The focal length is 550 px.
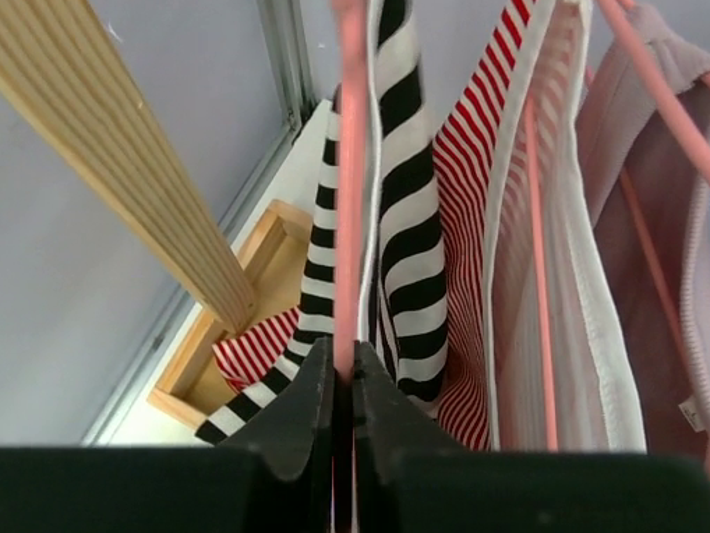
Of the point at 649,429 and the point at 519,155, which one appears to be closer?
the point at 649,429

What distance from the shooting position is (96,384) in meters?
0.545

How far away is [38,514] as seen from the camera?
31 mm

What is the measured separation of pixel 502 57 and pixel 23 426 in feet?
1.577

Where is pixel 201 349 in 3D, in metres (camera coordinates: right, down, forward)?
(-0.150, 0.081, 0.528)

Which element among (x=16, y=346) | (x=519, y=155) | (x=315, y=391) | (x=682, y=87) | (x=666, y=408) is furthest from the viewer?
(x=16, y=346)

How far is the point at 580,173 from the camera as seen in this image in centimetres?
19.8

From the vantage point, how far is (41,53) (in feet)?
0.652

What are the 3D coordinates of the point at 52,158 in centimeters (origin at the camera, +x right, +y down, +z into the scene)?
(-20.4, -7.3, 36.7)

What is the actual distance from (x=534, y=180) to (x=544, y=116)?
2.5 cm

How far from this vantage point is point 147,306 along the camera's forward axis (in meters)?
0.575

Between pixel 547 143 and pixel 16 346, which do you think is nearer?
pixel 547 143

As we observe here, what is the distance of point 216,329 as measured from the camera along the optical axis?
0.539m

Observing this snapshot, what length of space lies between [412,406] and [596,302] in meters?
0.118

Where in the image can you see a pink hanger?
(350, 222)

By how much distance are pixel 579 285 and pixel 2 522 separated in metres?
0.188

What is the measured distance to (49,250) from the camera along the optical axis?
1.321 feet

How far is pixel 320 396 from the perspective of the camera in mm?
99
